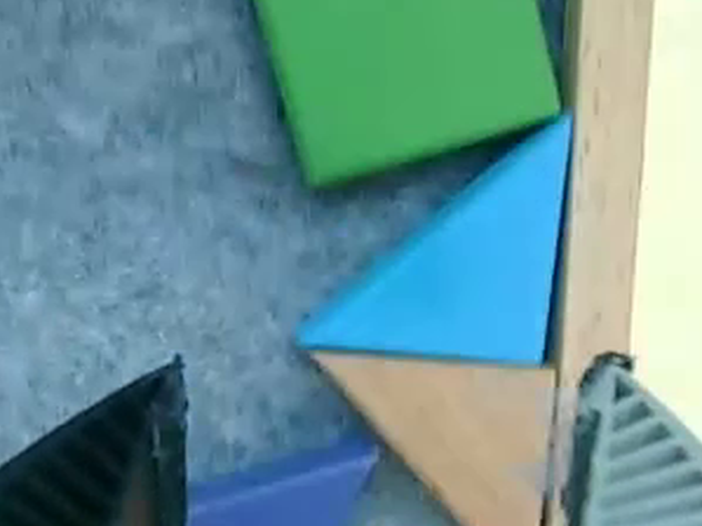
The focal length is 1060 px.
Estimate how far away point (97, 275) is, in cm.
15.5
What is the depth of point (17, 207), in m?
0.153
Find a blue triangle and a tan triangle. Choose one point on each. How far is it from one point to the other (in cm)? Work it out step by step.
Blue triangle: at (466, 290), depth ~ 14.4 cm
Tan triangle: at (466, 423), depth ~ 14.7 cm
Gap across the image ~ 1.9 cm
Depth gap = 14.7 - 14.4 = 0.3 cm
Straight-line distance = sqrt(gap across the image**2 + depth gap**2) = sqrt(1.9**2 + 0.3**2) = 1.9 cm
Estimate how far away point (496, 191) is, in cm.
14.2
